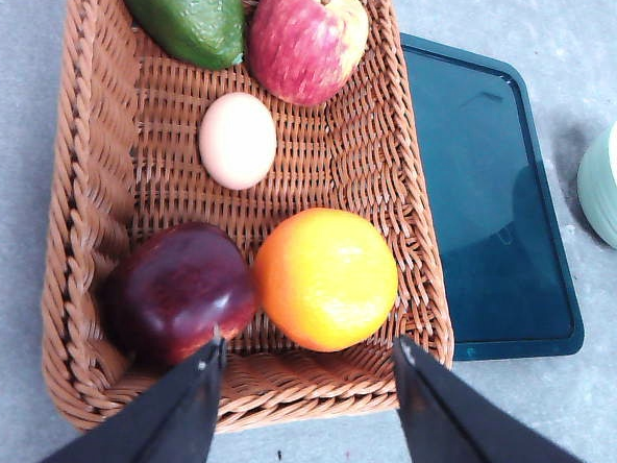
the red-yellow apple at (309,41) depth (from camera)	27.3 cm.
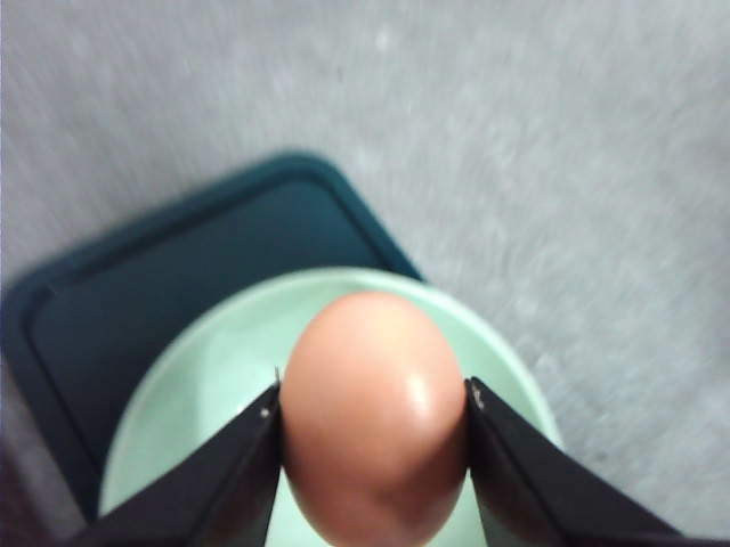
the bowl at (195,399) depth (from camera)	17.8 cm.
